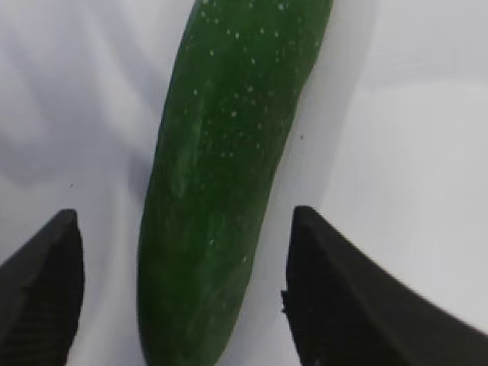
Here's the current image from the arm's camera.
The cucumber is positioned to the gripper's right.
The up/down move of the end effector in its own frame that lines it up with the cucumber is 0.2 cm up.
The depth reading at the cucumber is 16.5 cm.
